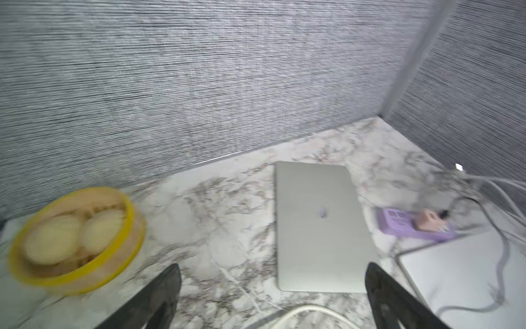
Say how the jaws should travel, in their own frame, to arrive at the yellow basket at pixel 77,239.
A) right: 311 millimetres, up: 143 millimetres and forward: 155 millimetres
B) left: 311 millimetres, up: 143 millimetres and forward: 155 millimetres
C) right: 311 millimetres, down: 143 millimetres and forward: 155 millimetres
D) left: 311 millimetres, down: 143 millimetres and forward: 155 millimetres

D)

